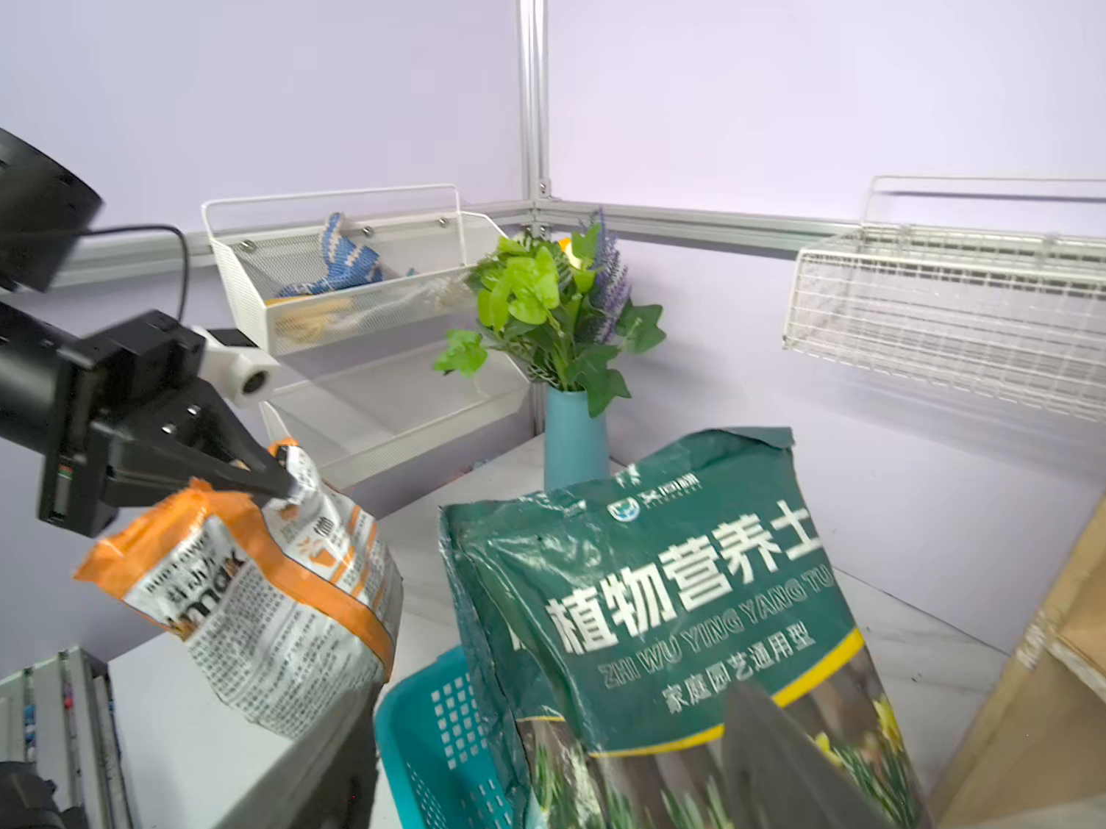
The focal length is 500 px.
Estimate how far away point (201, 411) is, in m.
0.268
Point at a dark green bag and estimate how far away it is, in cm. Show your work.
Position in the image: (679, 594)
Opposite edges: (489, 740), (862, 637)
Size in pixels = sqrt((862 - 489)^2 + (740 - 637)^2) = 387 px
Actual size ≈ 23.2 cm
Depth = focal length * actual size / size in pixels = 500 * 23.2 / 387 = 30.0 cm
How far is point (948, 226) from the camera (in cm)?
45.7
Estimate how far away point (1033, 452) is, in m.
0.466
